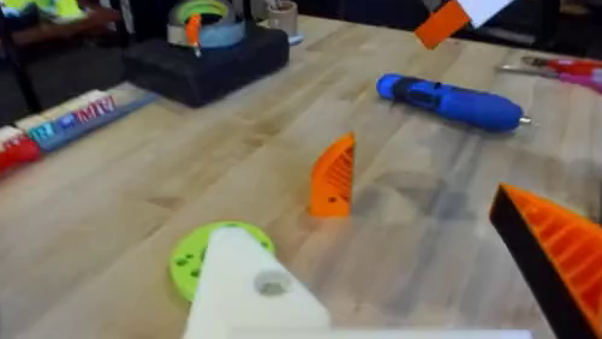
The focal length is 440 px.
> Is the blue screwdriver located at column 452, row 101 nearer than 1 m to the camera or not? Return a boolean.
True
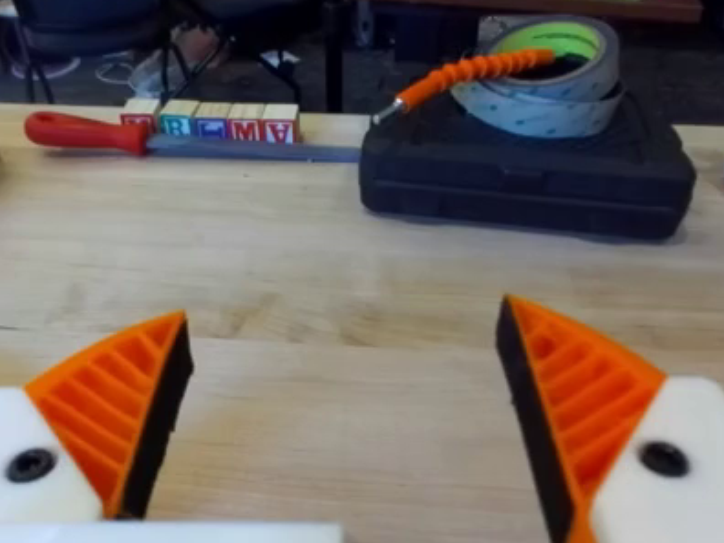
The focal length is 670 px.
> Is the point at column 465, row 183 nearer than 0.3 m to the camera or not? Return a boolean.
False
